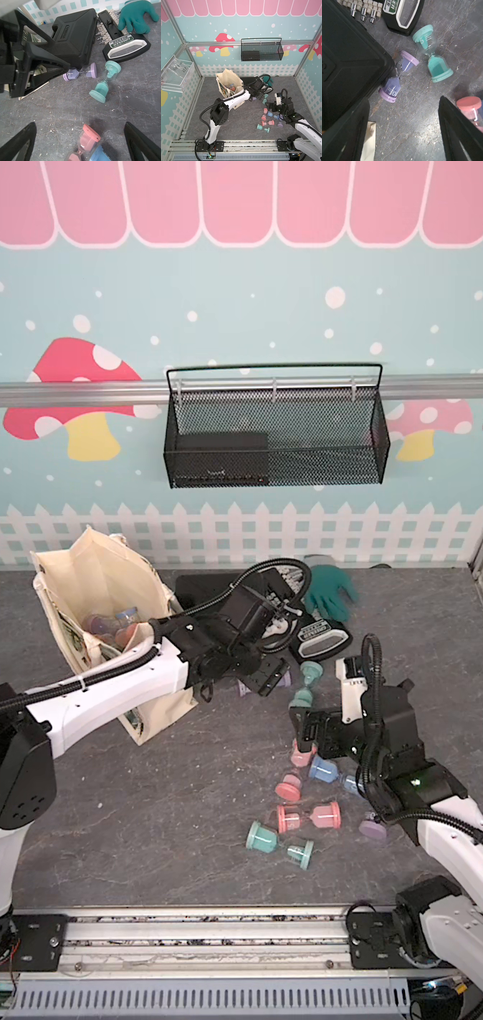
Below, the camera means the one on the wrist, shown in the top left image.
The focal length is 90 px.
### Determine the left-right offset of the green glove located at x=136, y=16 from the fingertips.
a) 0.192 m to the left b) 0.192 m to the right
b

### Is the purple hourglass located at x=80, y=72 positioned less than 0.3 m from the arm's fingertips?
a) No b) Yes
b

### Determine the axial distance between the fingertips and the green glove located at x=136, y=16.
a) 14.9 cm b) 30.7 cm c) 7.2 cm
b

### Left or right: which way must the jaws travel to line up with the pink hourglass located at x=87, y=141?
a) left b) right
b

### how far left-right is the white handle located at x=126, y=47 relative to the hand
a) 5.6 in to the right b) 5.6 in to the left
a

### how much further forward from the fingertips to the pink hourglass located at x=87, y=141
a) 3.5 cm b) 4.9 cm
b

